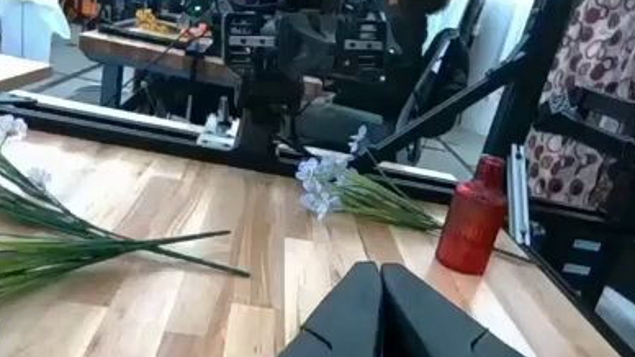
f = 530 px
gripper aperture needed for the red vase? 2.1 inches
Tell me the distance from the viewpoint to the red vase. 21.8 inches
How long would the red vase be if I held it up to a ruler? 5.0 inches
